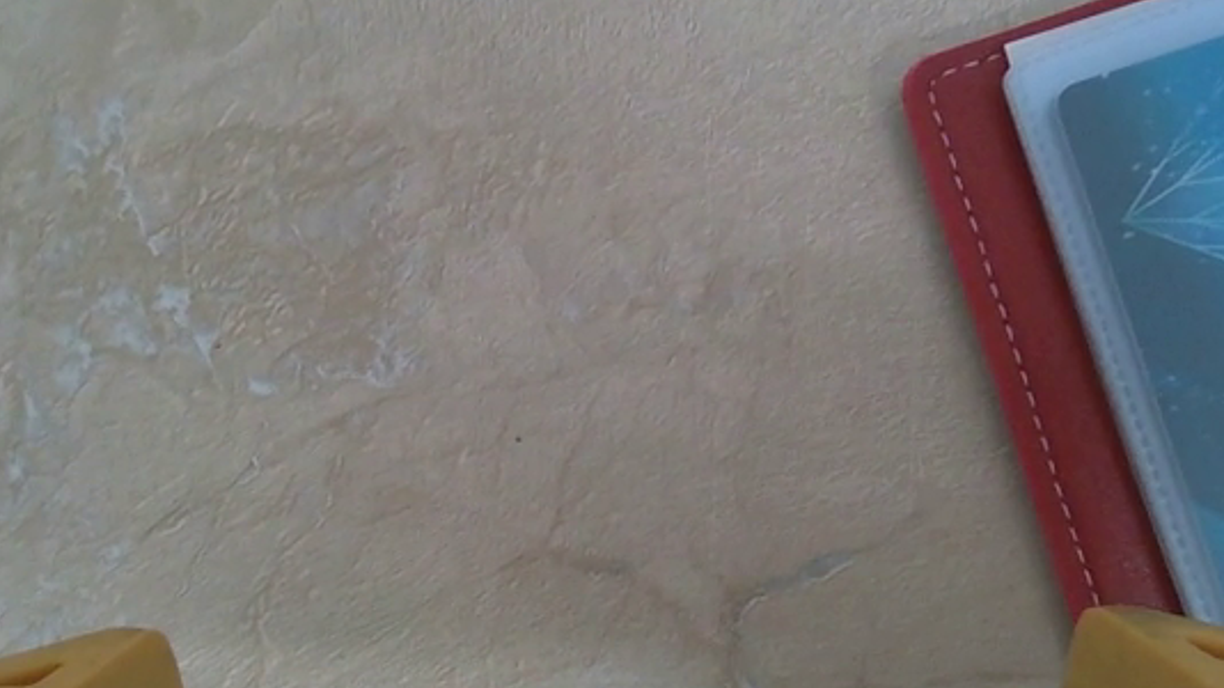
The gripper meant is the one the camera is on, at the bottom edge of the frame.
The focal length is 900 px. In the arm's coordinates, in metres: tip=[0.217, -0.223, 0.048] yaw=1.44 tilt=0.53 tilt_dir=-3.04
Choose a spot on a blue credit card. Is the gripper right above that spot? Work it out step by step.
Blue credit card: at (1206, 147)
Going straight down, the gripper lands at: (645, 584)
Gap right in the image ~ 0.071 m
Gap up in the image ~ 0.058 m
Image right, in the arm's axes = (cos(yaw), sin(yaw)) = (cos(1.44), sin(1.44)) = (0.130, 0.991)
Image up, in the arm's axes = (-sin(yaw), cos(yaw)) = (-0.991, 0.130)
Move = gap right * image right + gap up * image up = 0.071 * (0.130, 0.991) + 0.058 * (-0.991, 0.130) = (-0.048, 0.078) m
Goal = tip + move = (0.217, -0.223) + (-0.048, 0.078) = (0.169, -0.145) m
Distance to move = sqrt((-0.048)**2 + 0.078**2) = 0.092 m
Lined up (within 0.02 m)? 0.092 >= 0.02, so no
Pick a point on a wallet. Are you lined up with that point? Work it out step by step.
Wallet: at (1096, 521)
Going straight down, the gripper lands at: (645, 584)
Gap right in the image ~ 0.059 m
Gap up in the image ~ 0.011 m
Image right, in the arm's axes = (cos(yaw), sin(yaw)) = (cos(1.44), sin(1.44)) = (0.130, 0.991)
Image up, in the arm's axes = (-sin(yaw), cos(yaw)) = (-0.991, 0.130)
Move = gap right * image right + gap up * image up = 0.059 * (0.130, 0.991) + 0.011 * (-0.991, 0.130) = (-0.003, 0.060) m
Goal = tip + move = (0.217, -0.223) + (-0.003, 0.060) = (0.214, -0.163) m
Distance to move = sqrt((-0.003)**2 + 0.060**2) = 0.060 m
Lined up (within 0.02 m)? 0.060 >= 0.02, so no
